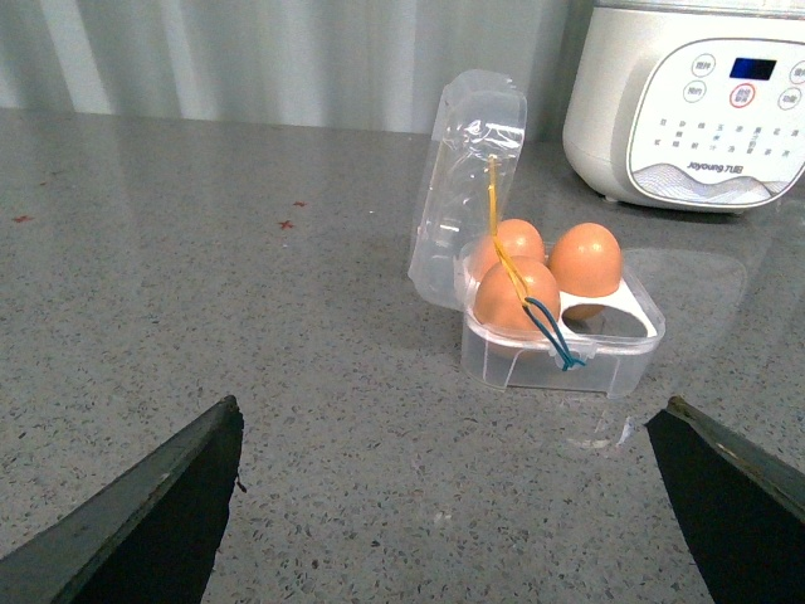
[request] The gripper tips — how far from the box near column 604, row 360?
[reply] 174 mm
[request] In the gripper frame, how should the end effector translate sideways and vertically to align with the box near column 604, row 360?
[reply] right 92 mm, then down 77 mm
